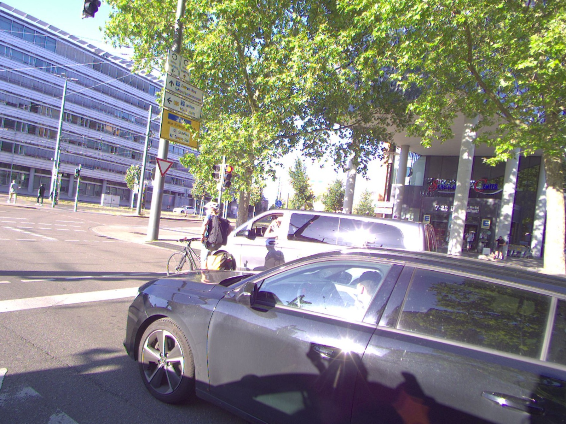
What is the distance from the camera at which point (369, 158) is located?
22860 millimetres

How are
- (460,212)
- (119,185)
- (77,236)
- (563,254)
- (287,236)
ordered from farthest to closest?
(119,185), (460,212), (77,236), (563,254), (287,236)

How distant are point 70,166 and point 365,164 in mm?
54957

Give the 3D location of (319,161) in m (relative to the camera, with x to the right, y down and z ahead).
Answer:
(1.88, -2.49, 18.05)

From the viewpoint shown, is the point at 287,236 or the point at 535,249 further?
the point at 535,249

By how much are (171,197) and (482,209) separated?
6331 centimetres

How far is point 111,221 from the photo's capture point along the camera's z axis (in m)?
22.9

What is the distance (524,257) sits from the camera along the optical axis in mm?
31724

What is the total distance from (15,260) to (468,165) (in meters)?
24.4

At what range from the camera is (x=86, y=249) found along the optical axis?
10162 millimetres

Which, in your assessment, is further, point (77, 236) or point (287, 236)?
point (77, 236)

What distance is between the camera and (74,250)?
9.63 meters

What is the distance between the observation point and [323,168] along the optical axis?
17901 millimetres

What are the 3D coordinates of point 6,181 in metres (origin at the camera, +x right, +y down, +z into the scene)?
(-41.76, -4.42, 50.93)

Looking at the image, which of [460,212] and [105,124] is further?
[105,124]

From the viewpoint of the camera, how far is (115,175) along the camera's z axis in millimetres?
64305

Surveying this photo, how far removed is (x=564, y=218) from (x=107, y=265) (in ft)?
45.0

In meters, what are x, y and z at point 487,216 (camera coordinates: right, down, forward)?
(17.87, 0.41, 31.45)

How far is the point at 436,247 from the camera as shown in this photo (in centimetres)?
698

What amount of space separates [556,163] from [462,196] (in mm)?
11813

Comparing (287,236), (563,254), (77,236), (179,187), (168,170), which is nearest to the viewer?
(287,236)

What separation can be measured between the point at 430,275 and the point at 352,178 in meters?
29.5

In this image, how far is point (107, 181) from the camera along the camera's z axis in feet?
210
